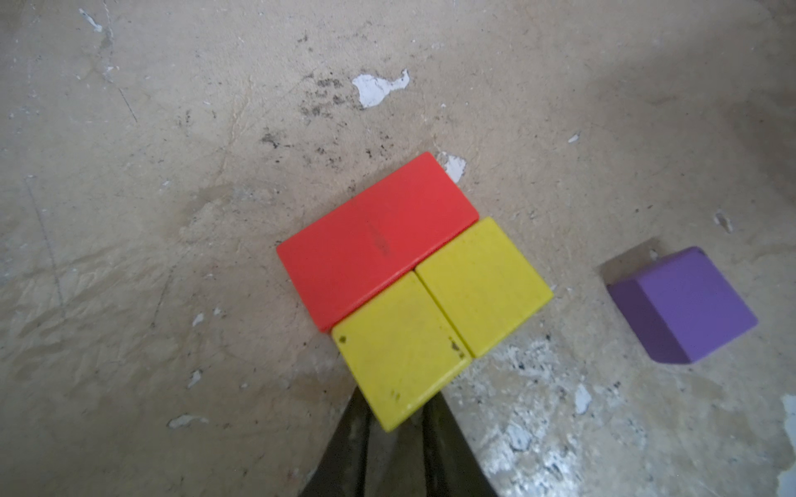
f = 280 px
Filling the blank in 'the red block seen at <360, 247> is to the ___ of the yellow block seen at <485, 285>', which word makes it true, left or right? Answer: left
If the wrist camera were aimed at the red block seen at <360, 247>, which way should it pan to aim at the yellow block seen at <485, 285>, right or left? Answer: right
